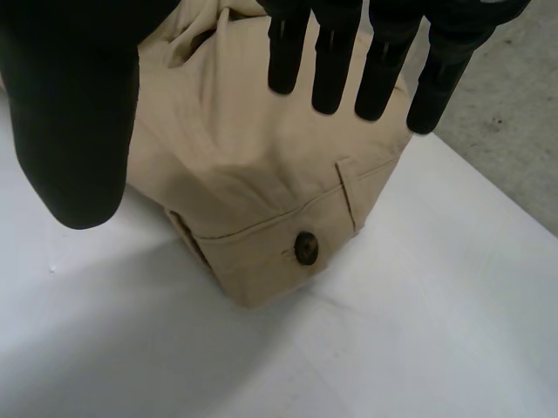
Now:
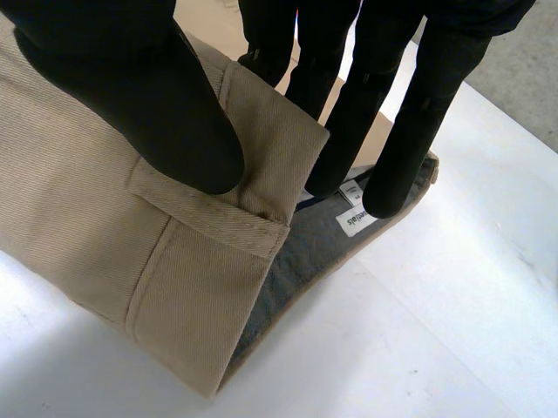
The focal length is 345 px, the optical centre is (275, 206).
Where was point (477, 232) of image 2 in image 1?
[512, 370]
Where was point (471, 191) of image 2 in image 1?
[497, 307]
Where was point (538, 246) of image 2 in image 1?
out of view
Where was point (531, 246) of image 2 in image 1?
out of view
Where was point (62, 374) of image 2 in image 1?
out of view
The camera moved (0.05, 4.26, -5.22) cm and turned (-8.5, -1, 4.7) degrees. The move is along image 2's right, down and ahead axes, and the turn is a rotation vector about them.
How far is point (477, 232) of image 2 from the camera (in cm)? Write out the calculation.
Same point in image 1: (512, 370)
Lens distortion: small
With the camera's turn undone = (512, 370) rotated by (8.5, 1, -4.7) degrees = (518, 294)
Parallax in y = 294 - 232 = 62 px
Pixels from centre = 294 - 206 = 88 px
Depth = (focal length * move down - pixels from centre * move ahead) / parallax = (345 * 4.26 - 88 * (-5.22)) / 62 = (1469.7 - (-459.36)) / 62 = 1929.06 / 62 = 31.1 cm
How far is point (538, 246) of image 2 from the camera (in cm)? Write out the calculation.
Same point in image 1: out of view, so can't triangulate
Depth by eye: about 32.2 cm
